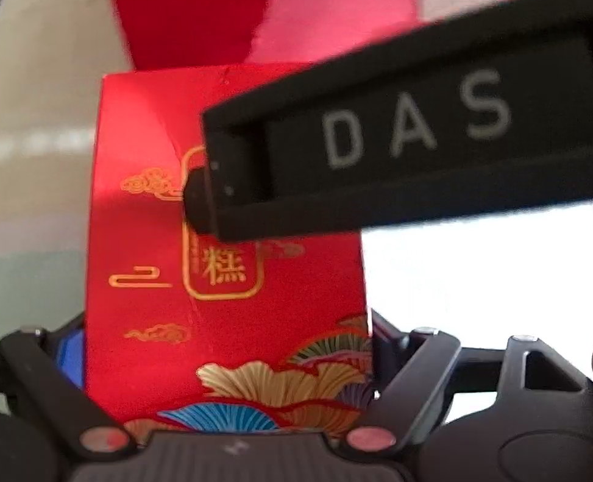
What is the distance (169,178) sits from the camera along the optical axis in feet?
0.44

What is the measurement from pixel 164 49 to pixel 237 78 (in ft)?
0.22

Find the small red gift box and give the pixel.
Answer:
[226, 255]

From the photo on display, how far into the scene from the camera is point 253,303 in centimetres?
12.6

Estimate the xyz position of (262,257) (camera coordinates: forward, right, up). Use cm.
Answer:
(12.9, -0.9, -0.5)

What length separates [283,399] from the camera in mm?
120

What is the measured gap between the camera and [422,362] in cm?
9.1

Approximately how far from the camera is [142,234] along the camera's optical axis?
0.13m

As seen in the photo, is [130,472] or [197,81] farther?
[197,81]

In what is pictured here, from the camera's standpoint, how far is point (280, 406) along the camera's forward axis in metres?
0.12

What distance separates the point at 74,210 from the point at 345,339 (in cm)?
13.5

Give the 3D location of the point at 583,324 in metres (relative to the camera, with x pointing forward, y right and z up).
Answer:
(0.203, 0.150, -0.046)

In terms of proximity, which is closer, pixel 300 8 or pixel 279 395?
pixel 279 395

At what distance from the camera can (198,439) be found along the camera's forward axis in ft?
0.21

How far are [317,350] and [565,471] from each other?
7.9 cm

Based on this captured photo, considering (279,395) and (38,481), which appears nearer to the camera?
(38,481)

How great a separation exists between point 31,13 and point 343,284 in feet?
0.77

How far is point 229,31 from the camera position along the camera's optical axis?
0.19m
